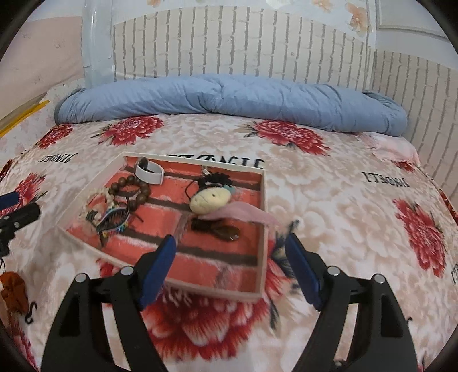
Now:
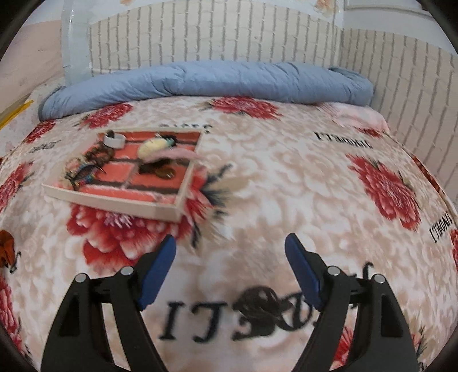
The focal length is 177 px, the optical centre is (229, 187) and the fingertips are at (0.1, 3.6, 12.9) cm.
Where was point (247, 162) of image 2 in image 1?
[314, 217]
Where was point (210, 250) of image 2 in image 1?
[288, 329]
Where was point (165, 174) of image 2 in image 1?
[228, 235]
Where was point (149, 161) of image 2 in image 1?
[207, 218]
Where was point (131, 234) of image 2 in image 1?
[193, 316]
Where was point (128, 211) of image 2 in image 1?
[187, 288]
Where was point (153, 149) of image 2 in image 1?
[214, 206]
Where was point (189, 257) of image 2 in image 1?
[269, 340]
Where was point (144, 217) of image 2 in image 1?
[210, 296]
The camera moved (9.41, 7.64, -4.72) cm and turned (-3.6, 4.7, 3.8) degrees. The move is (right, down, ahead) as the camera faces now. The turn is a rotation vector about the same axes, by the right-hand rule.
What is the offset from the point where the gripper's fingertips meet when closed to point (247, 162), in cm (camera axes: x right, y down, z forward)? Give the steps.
In image 1: (314, 217)
Lens distortion: too large to triangulate
Depth ≈ 35.0 cm
Right of the camera ≈ 3.6 cm
Down from the camera ≈ -5.1 cm
From the fingertips = (right, down, depth) − fingertips = (3.6, -5.1, 35.0) − (0.1, 3.6, 12.9) = (3.5, -8.7, 22.1) cm
Between the fingers? no
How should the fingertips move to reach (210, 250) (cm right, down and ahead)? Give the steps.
In image 1: (288, 329)
Lens distortion: too large to triangulate
Depth ≈ 21.3 cm
Right of the camera ≈ -2.4 cm
Down from the camera ≈ 8.0 cm
From the fingertips = (right, down, depth) − fingertips = (-2.4, 8.0, 21.3) − (0.1, 3.6, 12.9) = (-2.5, 4.4, 8.4) cm
Between the fingers? no
